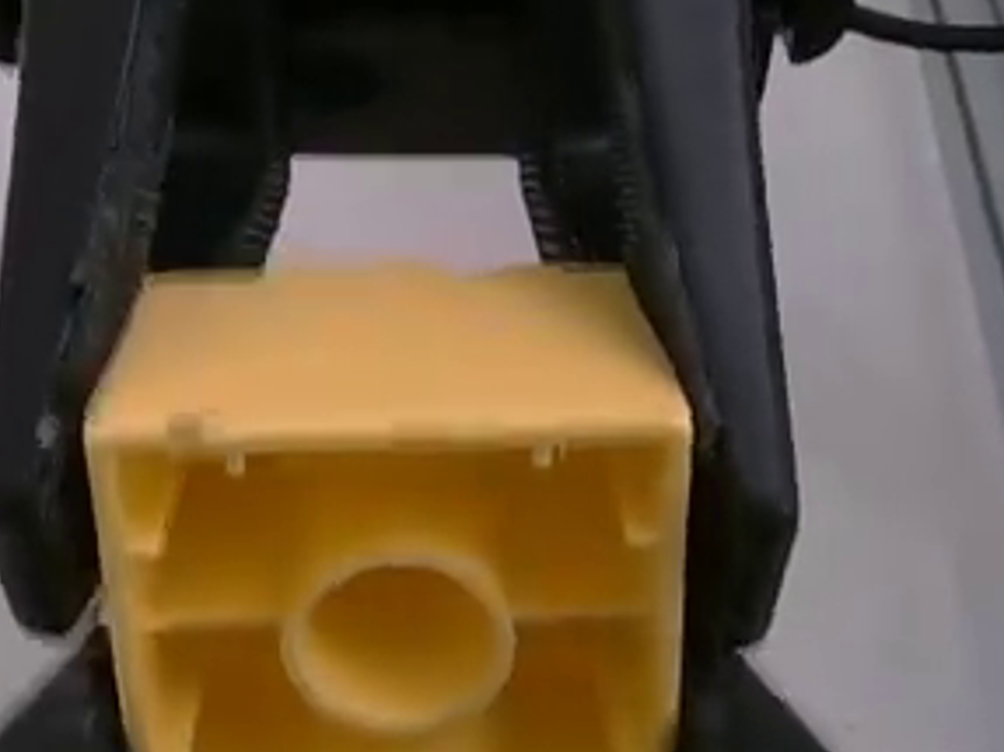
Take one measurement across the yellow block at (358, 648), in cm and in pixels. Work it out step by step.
Real size ~ 3.2 cm
Edges: (117, 648), (676, 648)
Size in pixels = 676 - 117 = 559 px
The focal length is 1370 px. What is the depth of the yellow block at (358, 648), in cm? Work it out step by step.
Distance from the camera = focal length * real size / size in pixels = 1370 * 3.2 / 559 = 7.8 cm
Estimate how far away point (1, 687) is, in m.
0.276
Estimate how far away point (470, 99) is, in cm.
14.8
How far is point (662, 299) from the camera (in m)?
0.082
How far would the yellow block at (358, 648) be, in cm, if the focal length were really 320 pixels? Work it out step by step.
Distance from the camera = focal length * real size / size in pixels = 320 * 3.2 / 559 = 1.8 cm
